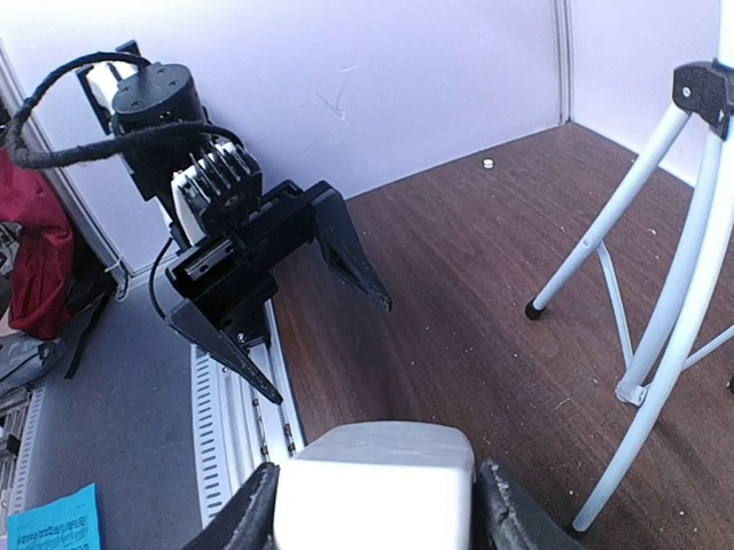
Prompt: What's the camera depth reading for the spot at column 291, row 70? No need to be exact.
Response: 0.58 meters

Prompt: How much distance separates the camera from the spot at column 103, row 182? No need to be exact.
Response: 0.56 meters

Prompt: Depth comparison between the spot at column 647, row 122 and the spot at column 663, row 47: which is farther?
Response: The spot at column 647, row 122

Prompt: Please tell me the depth of the spot at column 115, row 272 as seen from the camera. No need to be exact.
Response: 0.64 meters

Prompt: In this picture, how far from the camera is the spot at column 111, row 331? No need to be exact.
Response: 0.56 meters

Prompt: How far off is the spot at column 289, row 319 from whoever took this picture? No need to be exact.
Response: 0.50 meters

Prompt: From the spot at column 647, row 122, how far is the spot at column 663, row 47? No need to be exact.
Response: 0.15 meters

